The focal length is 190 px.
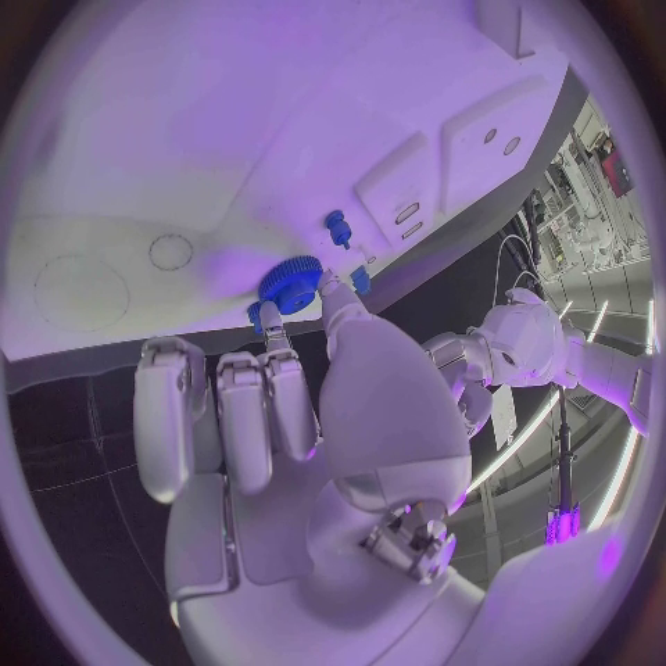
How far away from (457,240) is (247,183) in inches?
15.33

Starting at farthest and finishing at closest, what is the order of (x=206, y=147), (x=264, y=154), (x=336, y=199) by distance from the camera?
(x=336, y=199), (x=264, y=154), (x=206, y=147)

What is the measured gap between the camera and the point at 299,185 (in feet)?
0.276

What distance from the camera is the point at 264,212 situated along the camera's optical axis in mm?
89

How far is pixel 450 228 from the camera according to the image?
230mm

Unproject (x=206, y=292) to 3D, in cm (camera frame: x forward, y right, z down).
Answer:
(11.6, -8.6, -2.3)

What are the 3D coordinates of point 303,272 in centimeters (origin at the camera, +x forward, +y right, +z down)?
(14.1, -1.8, -3.7)

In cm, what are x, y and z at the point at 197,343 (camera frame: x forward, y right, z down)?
(17.5, -14.0, 0.9)

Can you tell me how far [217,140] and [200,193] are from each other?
0.018 m

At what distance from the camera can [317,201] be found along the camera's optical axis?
0.101m

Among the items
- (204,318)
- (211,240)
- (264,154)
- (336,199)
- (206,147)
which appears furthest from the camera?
(204,318)

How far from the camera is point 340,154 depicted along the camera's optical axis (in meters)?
0.078

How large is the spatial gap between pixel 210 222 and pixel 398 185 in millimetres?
112

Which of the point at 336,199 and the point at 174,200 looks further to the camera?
the point at 336,199

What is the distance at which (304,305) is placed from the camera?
174 millimetres

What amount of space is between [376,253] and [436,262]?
28.4 cm

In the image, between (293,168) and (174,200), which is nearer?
(174,200)

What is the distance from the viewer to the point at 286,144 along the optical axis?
61mm

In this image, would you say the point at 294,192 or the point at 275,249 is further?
the point at 275,249

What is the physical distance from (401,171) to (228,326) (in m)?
0.189

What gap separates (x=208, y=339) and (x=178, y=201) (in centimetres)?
15.9

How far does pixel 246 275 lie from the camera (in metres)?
0.127

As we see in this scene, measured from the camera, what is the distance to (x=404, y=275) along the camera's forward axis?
361 millimetres
